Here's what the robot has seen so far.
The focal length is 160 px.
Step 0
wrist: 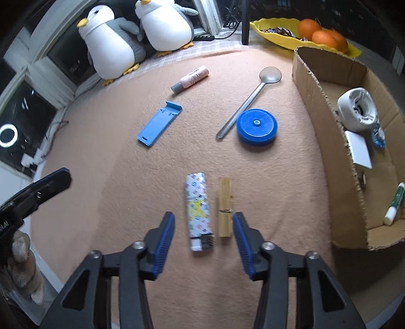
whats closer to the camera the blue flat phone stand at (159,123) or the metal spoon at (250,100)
The metal spoon.
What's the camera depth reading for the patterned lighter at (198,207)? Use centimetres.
15.4 centimetres.
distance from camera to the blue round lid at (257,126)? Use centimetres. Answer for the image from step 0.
16.4 centimetres.
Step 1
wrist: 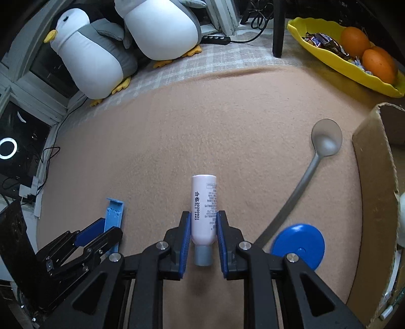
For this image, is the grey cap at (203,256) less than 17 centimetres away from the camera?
Yes.
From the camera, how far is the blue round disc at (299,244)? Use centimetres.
9.9 centimetres.
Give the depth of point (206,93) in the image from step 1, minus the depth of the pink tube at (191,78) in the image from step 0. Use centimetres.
-3.7 centimetres.
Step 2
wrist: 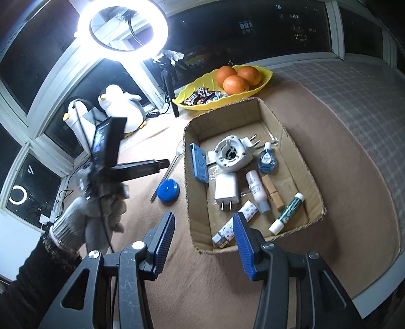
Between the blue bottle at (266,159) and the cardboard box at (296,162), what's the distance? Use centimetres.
5.6 centimetres.
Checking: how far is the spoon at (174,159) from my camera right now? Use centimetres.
36.3 centimetres.
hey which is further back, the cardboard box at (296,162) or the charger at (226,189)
The charger.
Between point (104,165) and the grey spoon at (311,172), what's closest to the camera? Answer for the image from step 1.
The grey spoon at (311,172).
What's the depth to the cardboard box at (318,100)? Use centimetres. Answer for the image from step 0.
11.6 centimetres.
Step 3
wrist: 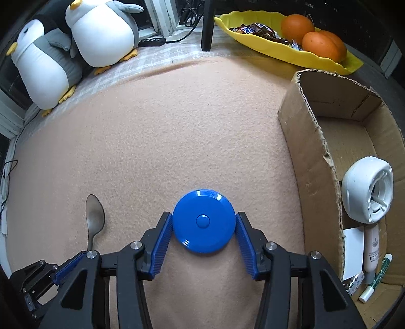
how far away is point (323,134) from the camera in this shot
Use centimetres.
12.9 centimetres.
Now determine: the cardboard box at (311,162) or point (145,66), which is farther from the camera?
Point (145,66).
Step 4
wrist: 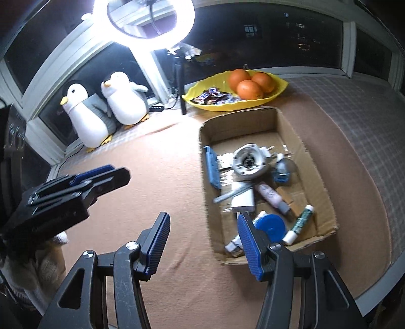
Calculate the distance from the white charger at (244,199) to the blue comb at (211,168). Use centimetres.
7.9 centimetres.
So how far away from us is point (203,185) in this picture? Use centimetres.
22.5 centimetres.
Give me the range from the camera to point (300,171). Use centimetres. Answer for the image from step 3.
11.1 centimetres.
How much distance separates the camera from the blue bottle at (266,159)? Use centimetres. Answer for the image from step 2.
24.9 centimetres.
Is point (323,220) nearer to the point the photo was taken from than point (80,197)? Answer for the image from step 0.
Yes.
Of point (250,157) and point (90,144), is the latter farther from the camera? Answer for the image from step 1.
Yes.
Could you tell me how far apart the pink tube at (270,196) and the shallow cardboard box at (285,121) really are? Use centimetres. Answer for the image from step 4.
14.6 centimetres.
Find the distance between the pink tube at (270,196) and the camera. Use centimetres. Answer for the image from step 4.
22.5 centimetres.
